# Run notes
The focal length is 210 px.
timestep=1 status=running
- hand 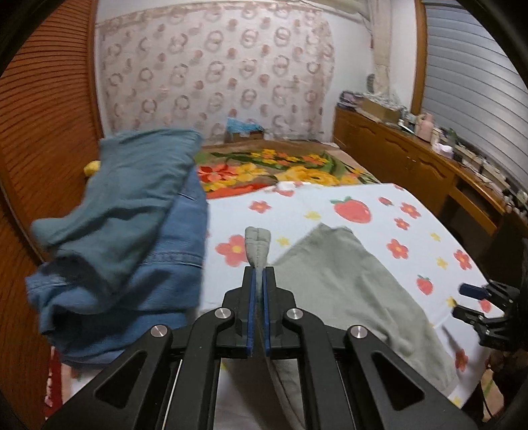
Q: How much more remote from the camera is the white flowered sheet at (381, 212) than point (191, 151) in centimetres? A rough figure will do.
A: 14 cm
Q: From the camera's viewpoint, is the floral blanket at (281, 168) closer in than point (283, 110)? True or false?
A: true
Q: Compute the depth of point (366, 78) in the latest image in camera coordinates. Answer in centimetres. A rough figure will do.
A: 178 cm
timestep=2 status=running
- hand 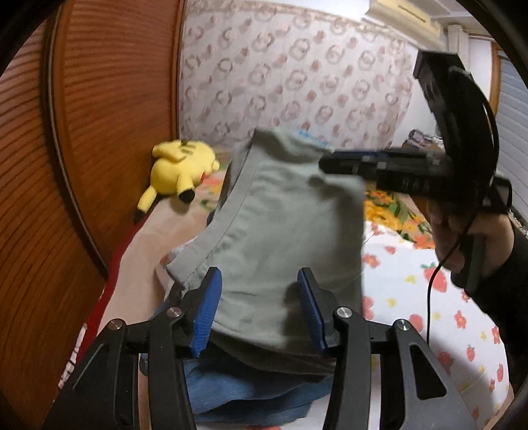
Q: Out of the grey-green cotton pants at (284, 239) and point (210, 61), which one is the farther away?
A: point (210, 61)
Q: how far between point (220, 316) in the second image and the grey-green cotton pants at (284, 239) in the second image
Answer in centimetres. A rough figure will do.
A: 7 cm
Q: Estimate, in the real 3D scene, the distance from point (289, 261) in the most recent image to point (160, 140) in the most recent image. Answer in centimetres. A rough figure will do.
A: 94 cm
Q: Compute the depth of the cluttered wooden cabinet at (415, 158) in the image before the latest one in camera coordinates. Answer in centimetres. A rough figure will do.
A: 118 cm
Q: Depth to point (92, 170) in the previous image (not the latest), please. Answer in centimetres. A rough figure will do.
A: 66 cm
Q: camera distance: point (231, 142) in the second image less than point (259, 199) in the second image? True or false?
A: false
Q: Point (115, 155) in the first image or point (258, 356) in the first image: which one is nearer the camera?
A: point (258, 356) in the first image
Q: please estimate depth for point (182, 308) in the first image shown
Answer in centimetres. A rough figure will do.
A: 16 cm
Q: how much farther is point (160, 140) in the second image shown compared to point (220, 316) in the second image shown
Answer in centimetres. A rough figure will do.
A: 73 cm
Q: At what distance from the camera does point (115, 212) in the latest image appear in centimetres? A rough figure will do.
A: 58 cm
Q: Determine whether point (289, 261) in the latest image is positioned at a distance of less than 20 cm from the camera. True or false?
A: true
